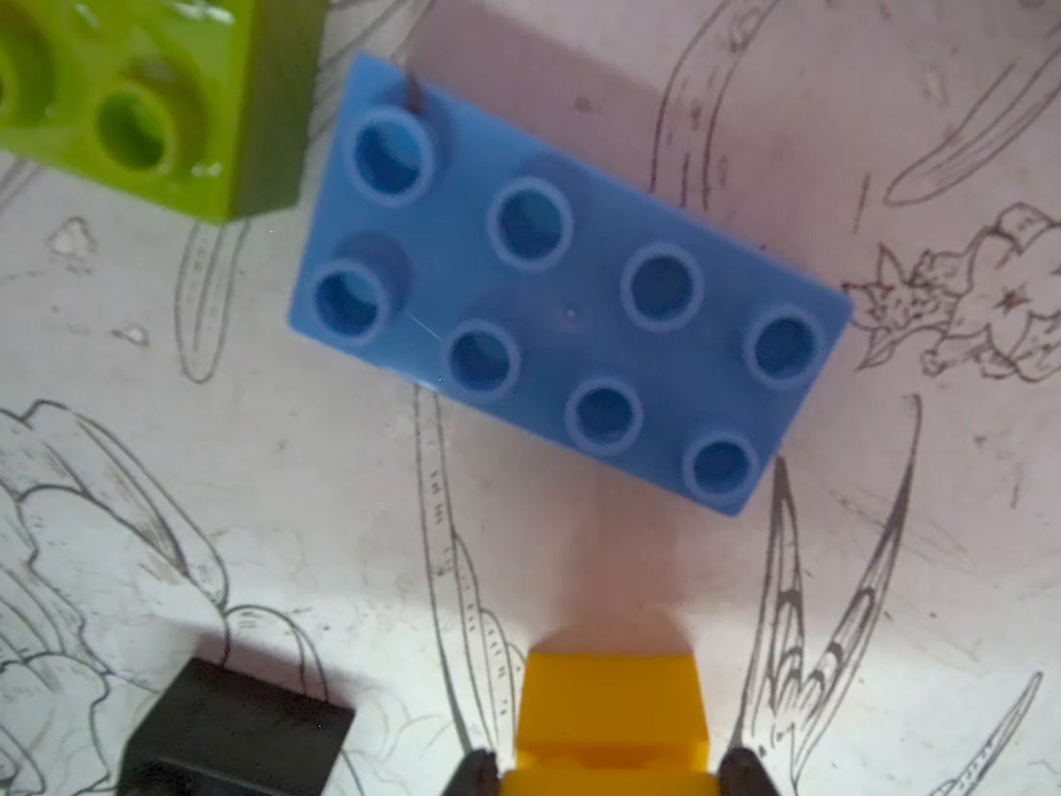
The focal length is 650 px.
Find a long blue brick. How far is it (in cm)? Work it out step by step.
Position in the image: (504, 276)
Opposite edges: (322, 187), (791, 421)
Span in pixels = sqrt((791 - 322)^2 + (421 - 187)^2) = 524 px
Actual span: about 6.2 cm
Distance from the camera = focal length * actual span / span in pixels = 650 * 6.2 / 524 = 7.7 cm
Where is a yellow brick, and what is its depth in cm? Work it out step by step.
Position in the image: (607, 709)
Opposite edges: (521, 712), (703, 713)
Span in pixels = sqrt((703 - 521)^2 + (713 - 712)^2) = 182 px
Actual span: about 3.0 cm
Distance from the camera = focal length * actual span / span in pixels = 650 * 3.0 / 182 = 10.7 cm
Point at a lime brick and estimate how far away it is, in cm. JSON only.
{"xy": [119, 52], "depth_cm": 6.8}
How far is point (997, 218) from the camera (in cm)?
9.4
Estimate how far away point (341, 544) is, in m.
0.114
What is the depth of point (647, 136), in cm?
9.0
